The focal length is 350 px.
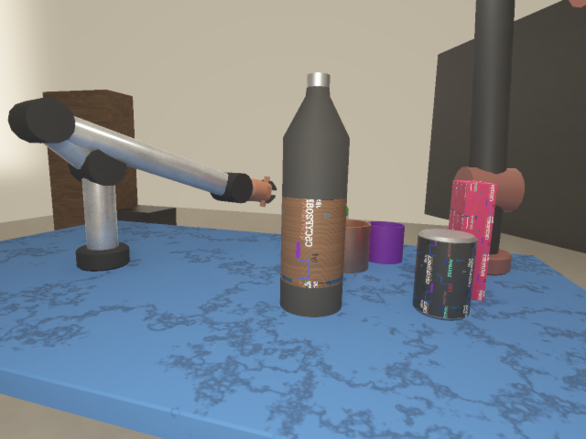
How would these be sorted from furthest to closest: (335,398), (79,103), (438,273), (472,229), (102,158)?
(79,103) → (102,158) → (472,229) → (438,273) → (335,398)

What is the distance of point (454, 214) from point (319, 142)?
0.291 m

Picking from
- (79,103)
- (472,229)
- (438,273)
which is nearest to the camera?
(438,273)

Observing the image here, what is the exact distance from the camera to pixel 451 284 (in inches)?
17.80

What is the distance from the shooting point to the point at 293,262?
46.1cm

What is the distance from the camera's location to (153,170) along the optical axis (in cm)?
66.9

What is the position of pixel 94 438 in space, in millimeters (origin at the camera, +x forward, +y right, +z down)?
(1035, -579, 640)

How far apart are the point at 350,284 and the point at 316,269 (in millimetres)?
159

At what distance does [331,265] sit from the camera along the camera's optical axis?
1.509ft

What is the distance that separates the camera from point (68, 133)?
1.835 feet

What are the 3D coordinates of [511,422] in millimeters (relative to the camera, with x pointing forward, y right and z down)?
(282, 174, 162)

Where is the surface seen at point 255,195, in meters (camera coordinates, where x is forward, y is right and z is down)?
(0.876, -0.092, -0.060)

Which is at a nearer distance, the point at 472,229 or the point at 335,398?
the point at 335,398

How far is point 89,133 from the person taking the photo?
0.583 metres

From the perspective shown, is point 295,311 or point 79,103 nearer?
point 295,311

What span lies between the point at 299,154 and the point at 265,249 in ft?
1.356

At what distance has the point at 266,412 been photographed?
28.7cm

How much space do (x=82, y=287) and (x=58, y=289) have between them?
0.109 ft

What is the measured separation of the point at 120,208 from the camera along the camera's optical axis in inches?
93.57

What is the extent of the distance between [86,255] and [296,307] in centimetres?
39.8

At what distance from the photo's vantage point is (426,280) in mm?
468

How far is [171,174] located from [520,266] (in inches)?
28.57
